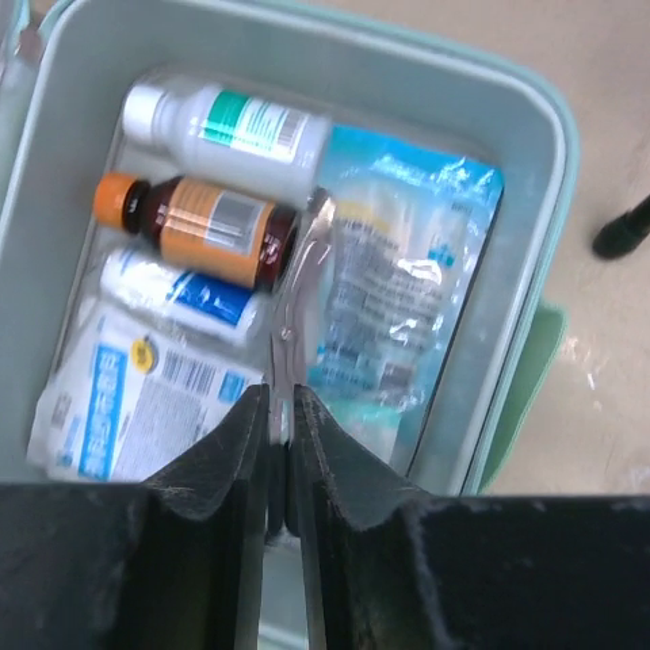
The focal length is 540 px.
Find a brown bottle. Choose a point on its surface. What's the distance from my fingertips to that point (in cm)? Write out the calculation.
Where the fingertips would meet: pixel (279, 397), depth ~ 14.9 cm
Brown bottle: pixel (224, 233), depth ~ 24.5 cm
Ahead = object depth - fingertip depth = 24.5 - 14.9 = 9.6 cm
Right of the fingertips ~ -2.6 cm
Down from the fingertips ~ -6.4 cm
Total distance = sqrt(ahead**2 + right**2 + down**2) = sqrt(9.6**2 + (-2.6)**2 + (-6.4)**2) = 11.8 cm
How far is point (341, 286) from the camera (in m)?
0.26
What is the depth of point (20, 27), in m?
0.21
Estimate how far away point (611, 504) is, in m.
0.03
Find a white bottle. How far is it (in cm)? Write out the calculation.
Position in the image: (253, 145)
Edge pixels: (123, 106), (318, 164)
Apparent span = sqrt((318 - 123)**2 + (164 - 106)**2) = 203 px
Real span ~ 9.8 cm
Depth = focal length * real span / apparent span = 540 * 9.8 / 203 = 26.1 cm
